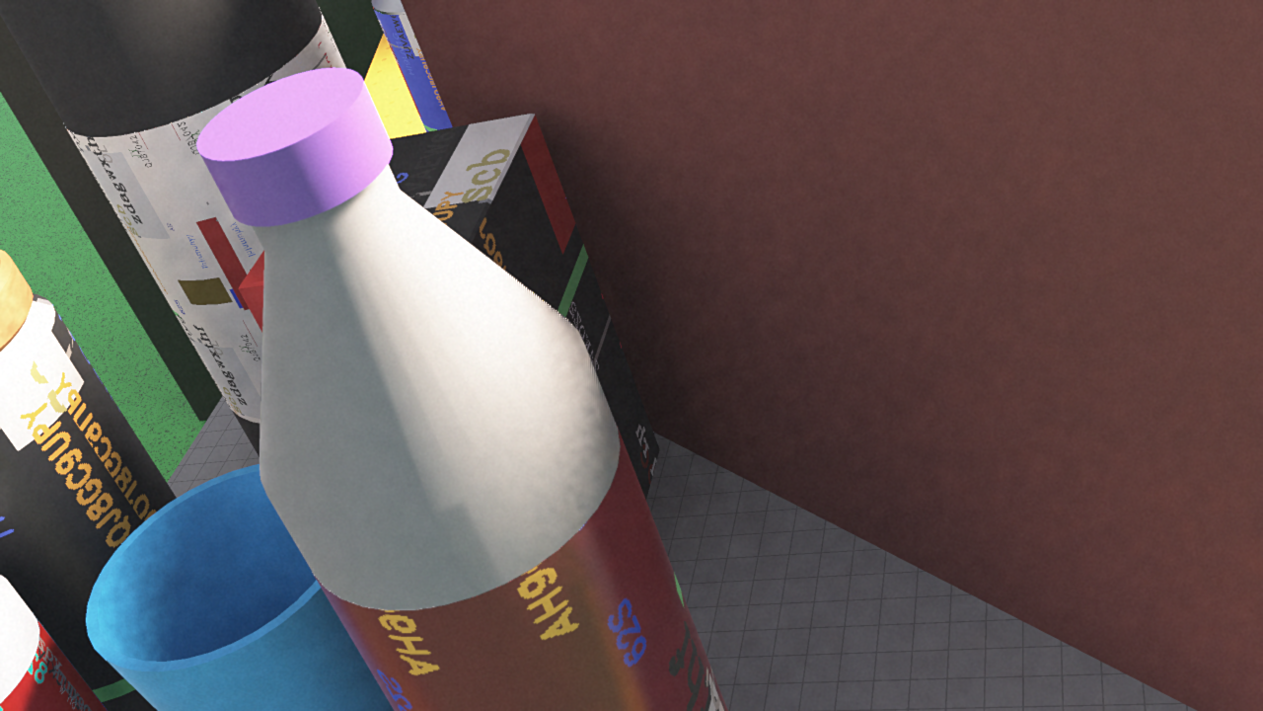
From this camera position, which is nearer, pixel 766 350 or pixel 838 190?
pixel 838 190

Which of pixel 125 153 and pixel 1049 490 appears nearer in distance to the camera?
pixel 1049 490

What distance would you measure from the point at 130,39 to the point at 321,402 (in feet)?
0.678

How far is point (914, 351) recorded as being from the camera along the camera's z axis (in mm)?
353

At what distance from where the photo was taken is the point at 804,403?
409 mm

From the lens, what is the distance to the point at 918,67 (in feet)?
0.963

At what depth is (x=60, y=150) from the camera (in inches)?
82.98

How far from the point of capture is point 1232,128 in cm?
24.4

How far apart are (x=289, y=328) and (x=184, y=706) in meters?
0.135

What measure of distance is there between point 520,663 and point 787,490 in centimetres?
18.6

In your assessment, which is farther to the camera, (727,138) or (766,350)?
(766,350)

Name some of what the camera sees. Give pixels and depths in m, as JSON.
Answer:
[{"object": "bottle", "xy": [441, 436], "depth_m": 0.253}]

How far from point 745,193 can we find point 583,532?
0.416 feet

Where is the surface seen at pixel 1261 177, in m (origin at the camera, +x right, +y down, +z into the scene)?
(0.107, -0.030, 0.246)

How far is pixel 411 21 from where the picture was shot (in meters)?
0.454

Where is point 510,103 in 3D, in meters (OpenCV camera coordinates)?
(-0.036, -0.076, 0.437)

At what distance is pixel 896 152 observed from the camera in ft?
1.031

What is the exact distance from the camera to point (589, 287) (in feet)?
1.455
